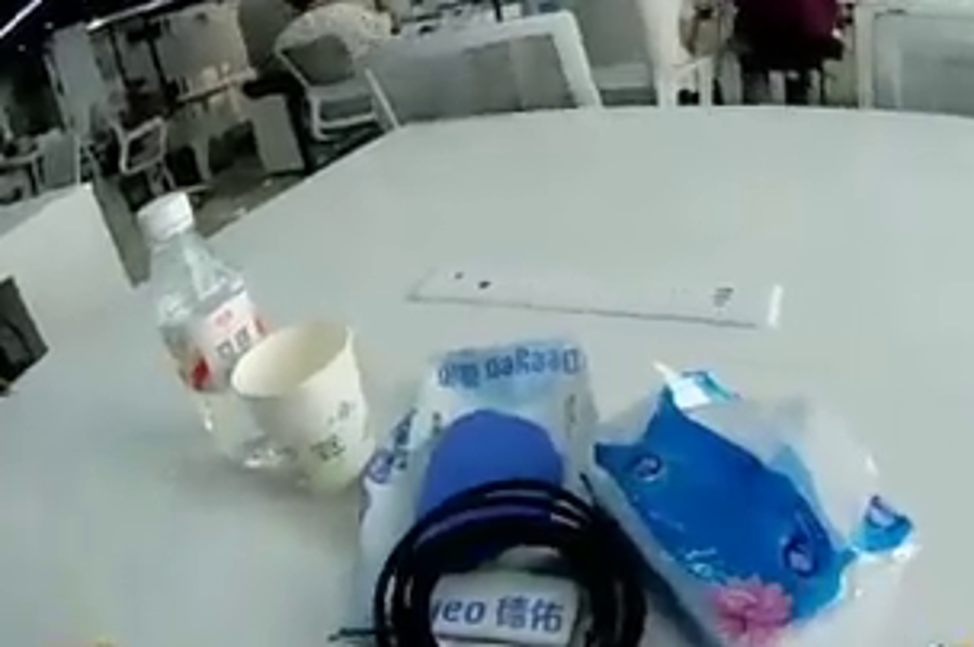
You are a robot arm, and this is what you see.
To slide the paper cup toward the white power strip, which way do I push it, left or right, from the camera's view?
right

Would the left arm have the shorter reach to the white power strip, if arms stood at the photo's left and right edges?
no

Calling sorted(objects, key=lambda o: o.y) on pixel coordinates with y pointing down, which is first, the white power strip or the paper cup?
the white power strip

